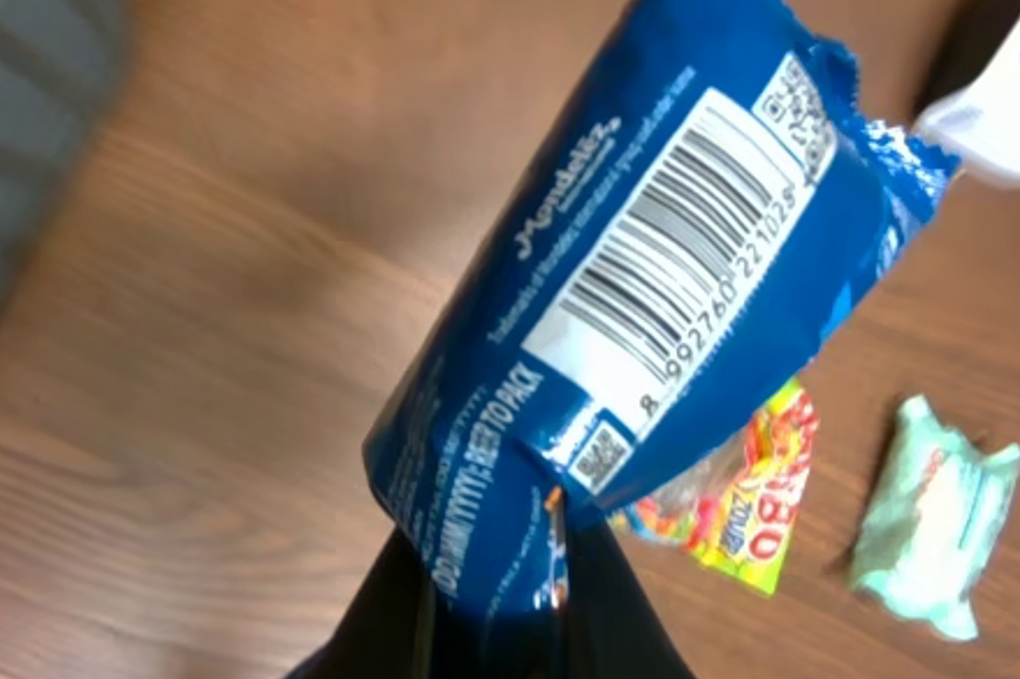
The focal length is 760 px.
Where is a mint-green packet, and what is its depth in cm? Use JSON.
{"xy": [940, 506], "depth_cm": 42.7}
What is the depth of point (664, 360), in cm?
6.9
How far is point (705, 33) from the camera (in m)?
0.071
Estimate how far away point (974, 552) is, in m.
0.426
